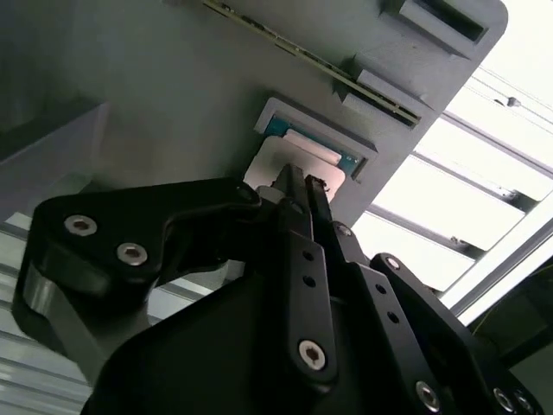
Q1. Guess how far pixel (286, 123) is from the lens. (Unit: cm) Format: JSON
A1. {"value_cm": 15.3}

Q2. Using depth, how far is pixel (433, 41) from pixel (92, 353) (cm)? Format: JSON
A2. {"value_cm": 15.1}

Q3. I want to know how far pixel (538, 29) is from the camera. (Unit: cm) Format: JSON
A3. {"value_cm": 14.6}

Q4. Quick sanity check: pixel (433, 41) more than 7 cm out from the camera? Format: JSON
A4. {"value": true}

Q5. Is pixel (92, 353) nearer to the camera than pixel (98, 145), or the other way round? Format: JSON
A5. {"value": "pixel (92, 353)"}

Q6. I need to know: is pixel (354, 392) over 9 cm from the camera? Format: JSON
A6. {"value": false}

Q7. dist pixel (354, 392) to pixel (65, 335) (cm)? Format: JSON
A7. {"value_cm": 5.9}

